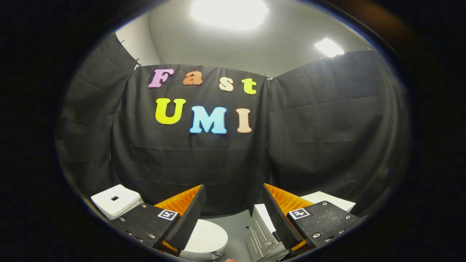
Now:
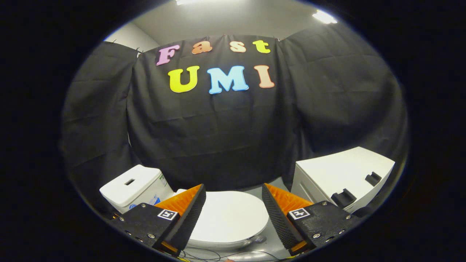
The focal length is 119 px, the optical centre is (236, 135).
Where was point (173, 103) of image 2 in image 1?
[156, 133]
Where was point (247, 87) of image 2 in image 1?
[224, 131]
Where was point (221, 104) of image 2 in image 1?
[199, 144]
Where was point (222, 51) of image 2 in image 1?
[211, 87]
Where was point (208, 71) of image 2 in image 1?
[192, 108]
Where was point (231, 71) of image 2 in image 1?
[214, 112]
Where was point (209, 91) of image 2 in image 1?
[190, 130]
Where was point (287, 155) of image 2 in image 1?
[254, 194]
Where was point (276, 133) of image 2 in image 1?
[245, 174]
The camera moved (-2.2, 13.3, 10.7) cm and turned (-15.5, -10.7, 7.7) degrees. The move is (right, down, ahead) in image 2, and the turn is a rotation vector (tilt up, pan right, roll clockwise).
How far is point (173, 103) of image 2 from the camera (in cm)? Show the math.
In image 1: (156, 133)
Lens distortion: too large to triangulate
Depth ≈ 96.4 cm
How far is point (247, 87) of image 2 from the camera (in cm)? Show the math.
In image 1: (224, 131)
Lens distortion: too large to triangulate
Depth ≈ 102.0 cm
